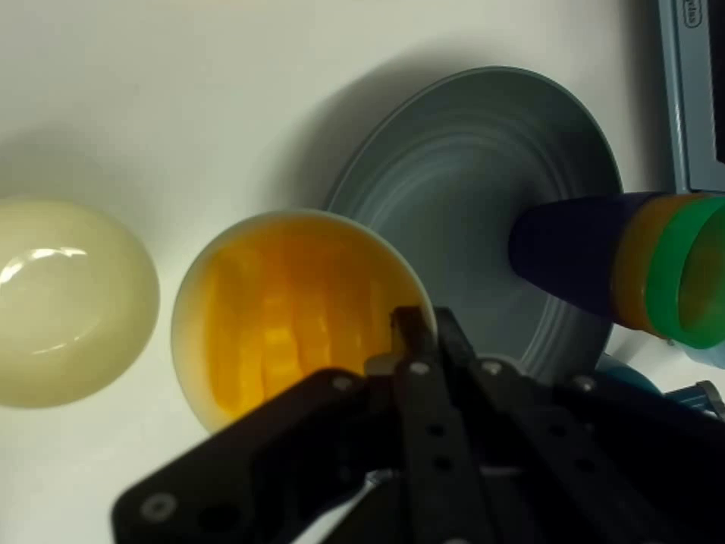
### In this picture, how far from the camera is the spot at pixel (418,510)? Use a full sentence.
The distance between the lens and the spot at pixel (418,510) is 7.8 cm.

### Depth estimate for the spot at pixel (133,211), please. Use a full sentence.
The distance between the camera and the spot at pixel (133,211) comes out to 24.3 cm.

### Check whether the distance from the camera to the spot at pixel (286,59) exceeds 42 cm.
no

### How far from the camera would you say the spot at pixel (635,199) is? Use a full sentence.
Looking through the camera, the spot at pixel (635,199) is about 31.3 cm away.

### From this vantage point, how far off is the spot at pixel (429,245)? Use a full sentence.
Measured from the camera, the spot at pixel (429,245) is 33.8 cm away.

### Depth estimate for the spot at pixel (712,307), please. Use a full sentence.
The spot at pixel (712,307) lies at roughly 31.6 cm from the camera.

